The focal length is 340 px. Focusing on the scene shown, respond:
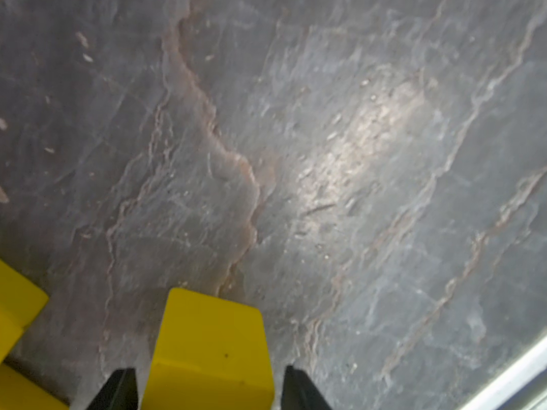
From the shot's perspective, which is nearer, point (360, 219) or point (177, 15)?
point (177, 15)

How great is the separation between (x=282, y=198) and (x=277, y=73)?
31 mm

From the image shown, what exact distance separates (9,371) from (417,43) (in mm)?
147

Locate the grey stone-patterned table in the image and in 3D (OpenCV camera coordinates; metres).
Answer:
[400,88], at (0.031, -0.028, 0.094)

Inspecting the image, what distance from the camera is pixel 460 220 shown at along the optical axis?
0.108 meters

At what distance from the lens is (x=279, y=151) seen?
0.093 meters

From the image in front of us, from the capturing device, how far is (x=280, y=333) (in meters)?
0.110

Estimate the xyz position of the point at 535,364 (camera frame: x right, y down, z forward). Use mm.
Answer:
(81, 48, 130)

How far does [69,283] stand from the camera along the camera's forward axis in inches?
3.65

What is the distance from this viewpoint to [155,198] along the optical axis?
3.56 inches

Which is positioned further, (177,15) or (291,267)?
(291,267)

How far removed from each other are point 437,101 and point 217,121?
0.186 feet

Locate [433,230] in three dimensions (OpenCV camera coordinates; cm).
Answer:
(4.4, 0.7, 10.8)

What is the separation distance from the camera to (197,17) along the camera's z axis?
8.0cm

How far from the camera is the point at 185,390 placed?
0.250 ft

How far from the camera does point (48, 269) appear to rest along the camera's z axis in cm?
9.0

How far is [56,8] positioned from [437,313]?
0.436ft
